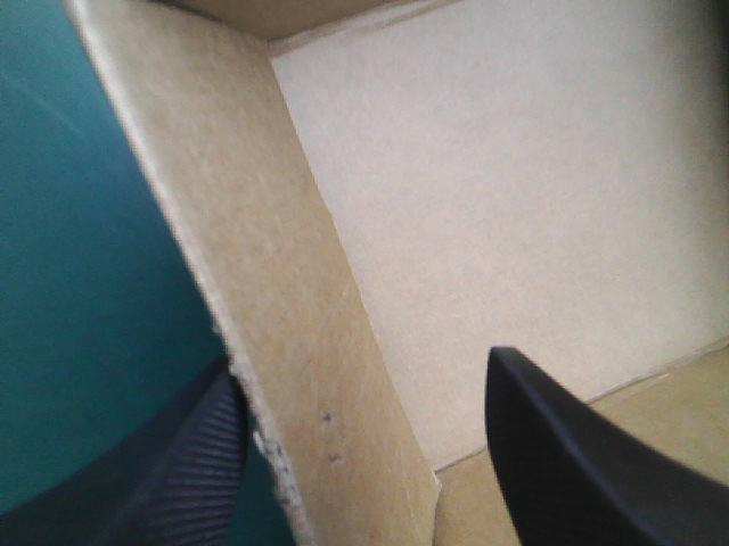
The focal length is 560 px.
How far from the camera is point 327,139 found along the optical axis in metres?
0.210

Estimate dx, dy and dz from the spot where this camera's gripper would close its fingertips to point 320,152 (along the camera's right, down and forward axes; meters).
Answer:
(-0.016, -0.066, 0.090)

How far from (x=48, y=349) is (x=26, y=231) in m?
0.045

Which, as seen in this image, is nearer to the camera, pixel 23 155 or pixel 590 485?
pixel 590 485

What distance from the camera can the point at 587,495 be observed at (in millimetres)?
72

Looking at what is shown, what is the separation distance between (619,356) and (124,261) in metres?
0.203

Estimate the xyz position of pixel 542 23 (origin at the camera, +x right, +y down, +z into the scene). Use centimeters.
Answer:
(6.9, -8.4, 21.3)

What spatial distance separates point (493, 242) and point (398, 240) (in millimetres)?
39

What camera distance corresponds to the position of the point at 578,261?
231 millimetres

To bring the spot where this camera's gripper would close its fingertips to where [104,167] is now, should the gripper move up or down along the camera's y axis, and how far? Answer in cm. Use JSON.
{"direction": "up", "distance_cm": 5.9}

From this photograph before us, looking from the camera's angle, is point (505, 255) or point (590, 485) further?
point (505, 255)

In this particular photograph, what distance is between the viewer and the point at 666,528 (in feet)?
0.193

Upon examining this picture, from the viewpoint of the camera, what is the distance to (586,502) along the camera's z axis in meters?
0.072

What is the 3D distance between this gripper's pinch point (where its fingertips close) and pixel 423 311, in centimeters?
10.8

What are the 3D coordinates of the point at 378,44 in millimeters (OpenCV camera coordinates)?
(7, -74, 207)

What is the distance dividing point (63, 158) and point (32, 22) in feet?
0.151

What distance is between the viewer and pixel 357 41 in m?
0.206

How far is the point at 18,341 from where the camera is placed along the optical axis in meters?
0.210

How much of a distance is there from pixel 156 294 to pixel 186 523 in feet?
0.465

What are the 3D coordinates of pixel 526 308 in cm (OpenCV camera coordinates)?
(6.8, 2.6, 23.2)

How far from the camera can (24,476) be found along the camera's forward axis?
0.218 meters

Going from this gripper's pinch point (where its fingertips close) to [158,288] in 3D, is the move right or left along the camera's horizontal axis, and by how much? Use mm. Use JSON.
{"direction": "left", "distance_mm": 77}

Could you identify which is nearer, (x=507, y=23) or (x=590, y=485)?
(x=590, y=485)

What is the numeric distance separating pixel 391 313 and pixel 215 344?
0.228 ft

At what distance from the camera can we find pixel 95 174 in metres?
0.203
